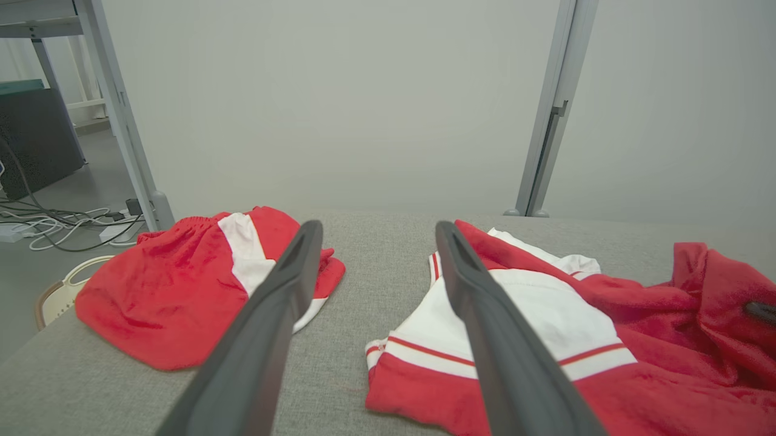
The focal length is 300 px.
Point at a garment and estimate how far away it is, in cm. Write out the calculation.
Pixel: (160, 301)
Endpoints: (124, 350), (225, 213)
Size in the image = √((225 - 124)² + (350 - 213)²) = 170 px
Actual size ≈ 14.6 cm
Depth = focal length × actual size / size in the image = 300 × 14.6 / 170 = 25.8 cm
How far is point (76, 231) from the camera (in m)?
1.049
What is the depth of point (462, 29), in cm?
56.9
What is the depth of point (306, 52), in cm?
61.1
